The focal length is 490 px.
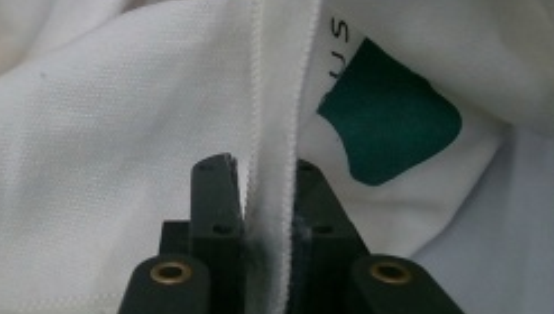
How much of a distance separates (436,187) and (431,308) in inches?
5.97

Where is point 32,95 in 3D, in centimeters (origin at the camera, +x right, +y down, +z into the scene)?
(-7.7, -2.0, 14.5)

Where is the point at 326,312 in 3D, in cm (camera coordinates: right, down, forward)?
(0.8, 2.5, 8.1)

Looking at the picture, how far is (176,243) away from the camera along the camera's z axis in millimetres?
88

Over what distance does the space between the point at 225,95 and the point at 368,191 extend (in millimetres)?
77

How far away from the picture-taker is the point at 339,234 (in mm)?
81

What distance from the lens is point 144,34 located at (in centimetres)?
15.0

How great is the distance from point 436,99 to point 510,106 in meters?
0.03

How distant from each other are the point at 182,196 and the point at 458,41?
0.12 m

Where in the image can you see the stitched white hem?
(277, 90)

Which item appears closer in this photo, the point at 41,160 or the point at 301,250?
the point at 301,250

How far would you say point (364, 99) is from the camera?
7.82 inches

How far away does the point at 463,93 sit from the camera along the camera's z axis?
0.21 m

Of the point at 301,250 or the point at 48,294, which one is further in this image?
the point at 48,294

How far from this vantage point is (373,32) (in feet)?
0.60

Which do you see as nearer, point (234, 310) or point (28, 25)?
point (234, 310)

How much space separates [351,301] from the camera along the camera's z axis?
0.07 m

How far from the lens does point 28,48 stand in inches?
7.35
